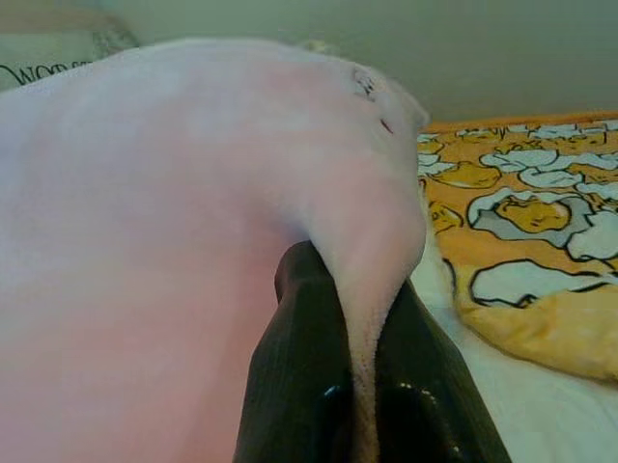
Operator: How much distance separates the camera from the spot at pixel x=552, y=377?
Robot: 0.333 m
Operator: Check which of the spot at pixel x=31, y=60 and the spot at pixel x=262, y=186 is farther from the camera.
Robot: The spot at pixel x=31, y=60
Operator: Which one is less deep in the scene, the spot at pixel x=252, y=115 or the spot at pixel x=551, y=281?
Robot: The spot at pixel x=252, y=115
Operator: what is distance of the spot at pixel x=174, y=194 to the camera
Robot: 0.124 m
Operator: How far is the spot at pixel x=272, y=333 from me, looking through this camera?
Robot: 0.063 m
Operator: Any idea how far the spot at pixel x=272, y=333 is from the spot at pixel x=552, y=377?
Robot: 0.361 m
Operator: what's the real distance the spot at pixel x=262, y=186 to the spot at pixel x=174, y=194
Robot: 0.034 m
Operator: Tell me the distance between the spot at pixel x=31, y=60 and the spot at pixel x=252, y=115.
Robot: 1.123 m
